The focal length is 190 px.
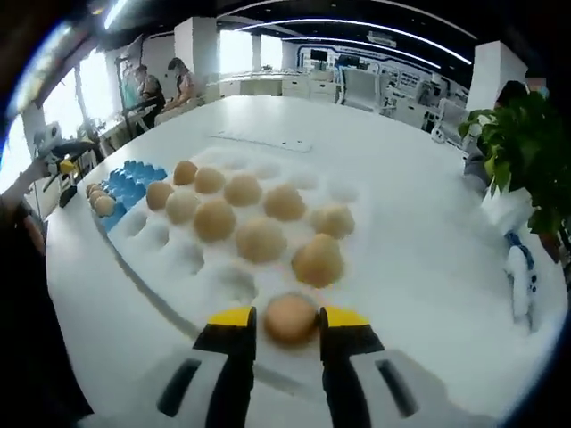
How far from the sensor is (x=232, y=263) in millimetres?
148

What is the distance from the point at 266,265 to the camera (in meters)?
0.147

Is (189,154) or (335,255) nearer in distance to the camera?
(335,255)

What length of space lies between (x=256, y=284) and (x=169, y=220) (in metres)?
0.126

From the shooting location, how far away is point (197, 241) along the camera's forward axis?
0.164 meters

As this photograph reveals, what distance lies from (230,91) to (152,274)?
3.452 m

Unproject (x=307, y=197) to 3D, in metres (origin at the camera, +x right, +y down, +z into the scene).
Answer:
(0.021, -0.024, 0.205)

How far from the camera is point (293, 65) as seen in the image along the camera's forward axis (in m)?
5.351

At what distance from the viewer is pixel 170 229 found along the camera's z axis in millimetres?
173

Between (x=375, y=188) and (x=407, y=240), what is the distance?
0.352 feet

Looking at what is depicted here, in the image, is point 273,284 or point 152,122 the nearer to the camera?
point 273,284

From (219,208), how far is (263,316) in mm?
101

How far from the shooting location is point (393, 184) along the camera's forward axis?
29.3cm

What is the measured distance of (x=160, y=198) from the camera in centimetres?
19.2

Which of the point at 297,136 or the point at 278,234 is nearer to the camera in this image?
the point at 278,234

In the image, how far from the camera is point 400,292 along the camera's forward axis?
16.0 centimetres

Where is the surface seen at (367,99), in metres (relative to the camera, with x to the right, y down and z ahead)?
(0.762, -1.160, 1.426)
